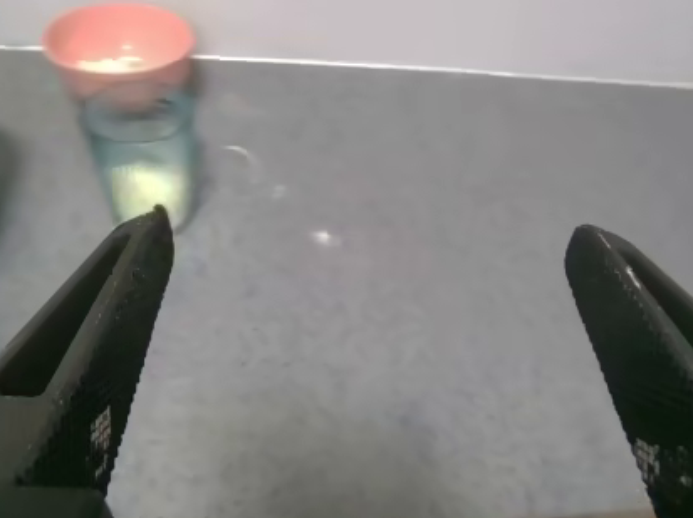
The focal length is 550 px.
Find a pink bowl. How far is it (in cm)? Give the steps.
Position in the image: (116, 44)
Edge pixels: (46, 55), (193, 42)
Apparent size = sqrt((193 - 46)**2 + (55 - 42)**2) = 148 px
Physical size ~ 14.5 cm
Depth = focal length * physical size / apparent size = 550 * 14.5 / 148 = 53.9 cm
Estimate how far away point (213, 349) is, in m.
0.41
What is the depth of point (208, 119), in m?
0.60
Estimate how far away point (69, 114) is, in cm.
57.5
